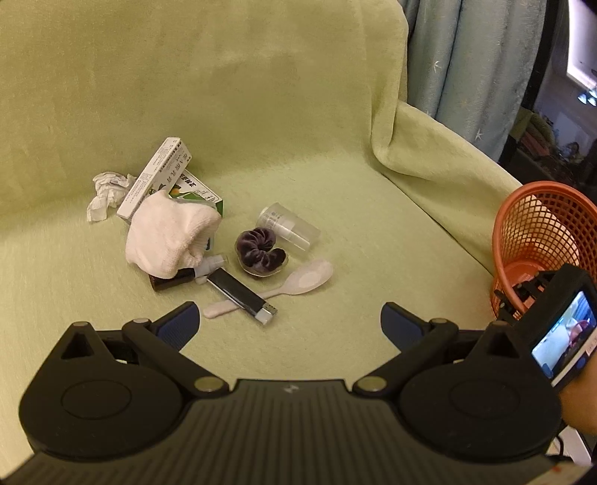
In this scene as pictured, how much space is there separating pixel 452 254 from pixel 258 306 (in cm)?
35.7

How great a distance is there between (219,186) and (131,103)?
0.192 metres

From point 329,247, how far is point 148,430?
343mm

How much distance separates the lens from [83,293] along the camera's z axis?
0.240m

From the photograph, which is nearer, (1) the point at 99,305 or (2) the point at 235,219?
(1) the point at 99,305

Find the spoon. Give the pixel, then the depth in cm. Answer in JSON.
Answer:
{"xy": [299, 282], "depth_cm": 31.7}

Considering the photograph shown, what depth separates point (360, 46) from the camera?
0.396 meters

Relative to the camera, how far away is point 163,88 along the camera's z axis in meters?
0.281

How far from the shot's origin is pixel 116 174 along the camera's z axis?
1.041 ft

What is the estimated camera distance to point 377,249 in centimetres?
39.2

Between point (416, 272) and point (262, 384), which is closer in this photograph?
point (262, 384)

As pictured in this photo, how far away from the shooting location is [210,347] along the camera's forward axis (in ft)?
0.794

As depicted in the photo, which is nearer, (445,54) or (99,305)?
(99,305)

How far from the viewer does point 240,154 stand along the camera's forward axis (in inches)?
17.09

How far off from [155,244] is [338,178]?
372 millimetres

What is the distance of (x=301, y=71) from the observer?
380 millimetres

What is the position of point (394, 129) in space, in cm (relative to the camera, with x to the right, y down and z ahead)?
(22.4, -24.1, 54.1)

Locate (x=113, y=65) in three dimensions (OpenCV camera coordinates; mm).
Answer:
(-201, -196, 216)
